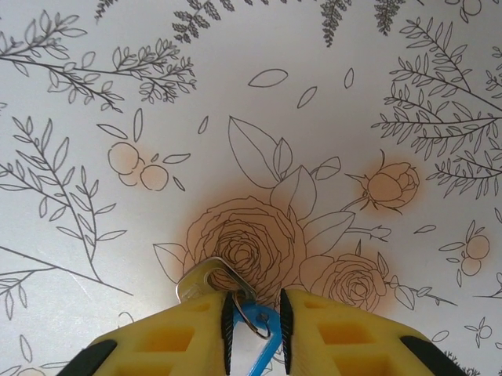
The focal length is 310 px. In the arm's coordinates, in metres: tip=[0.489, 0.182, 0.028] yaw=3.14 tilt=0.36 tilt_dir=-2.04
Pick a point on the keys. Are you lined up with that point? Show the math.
Keys: pixel (267, 336)
Going straight down, the gripper lands at: (251, 289)
Gap right in the picture ≈ 0.005 m
Gap up in the picture ≈ -0.018 m
Picture right, in the arm's axes = (cos(yaw), sin(yaw)) = (cos(3.14), sin(3.14)) = (-1.000, 0.002)
Picture up, in the arm's axes = (-sin(yaw), cos(yaw)) = (-0.002, -1.000)
Move = gap right × picture right + gap up × picture up = 0.005 × (-1.000, 0.002) + (-0.018) × (-0.002, -1.000) = (-0.005, 0.018) m
New position = tip + move = (0.489, 0.182) + (-0.005, 0.018) = (0.484, 0.200) m
Length of the move = √((-0.005)² + 0.018²) = 0.019 m
Lined up (within 0.02 m)? 0.019 < 0.02, so yes
